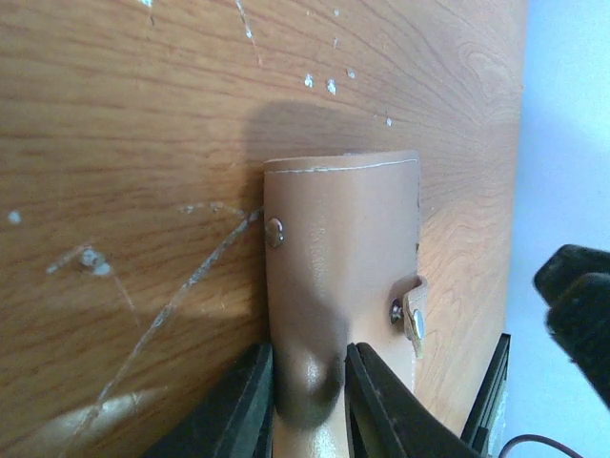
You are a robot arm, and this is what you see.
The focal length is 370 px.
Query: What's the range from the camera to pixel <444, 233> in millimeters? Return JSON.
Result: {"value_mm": 233}
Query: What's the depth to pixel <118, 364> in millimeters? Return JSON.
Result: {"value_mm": 66}
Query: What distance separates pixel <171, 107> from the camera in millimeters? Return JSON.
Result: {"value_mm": 70}
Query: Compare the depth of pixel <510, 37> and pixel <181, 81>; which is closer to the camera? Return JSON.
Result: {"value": "pixel <181, 81>"}
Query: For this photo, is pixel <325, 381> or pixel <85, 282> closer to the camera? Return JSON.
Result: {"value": "pixel <85, 282>"}
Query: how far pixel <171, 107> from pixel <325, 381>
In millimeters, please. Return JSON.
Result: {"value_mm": 69}
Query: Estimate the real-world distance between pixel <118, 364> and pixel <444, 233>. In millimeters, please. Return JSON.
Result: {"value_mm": 208}
